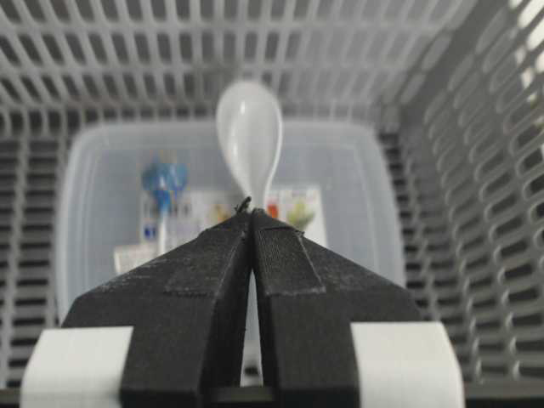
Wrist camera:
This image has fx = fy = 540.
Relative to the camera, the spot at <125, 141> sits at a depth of 35.5 cm.
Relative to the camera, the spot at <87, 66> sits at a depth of 38.4 cm.
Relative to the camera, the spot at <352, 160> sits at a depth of 36.4 cm.
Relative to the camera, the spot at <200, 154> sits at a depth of 35.6 cm.
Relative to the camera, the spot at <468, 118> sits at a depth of 39.4 cm.
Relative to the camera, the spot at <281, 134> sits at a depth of 35.3 cm.
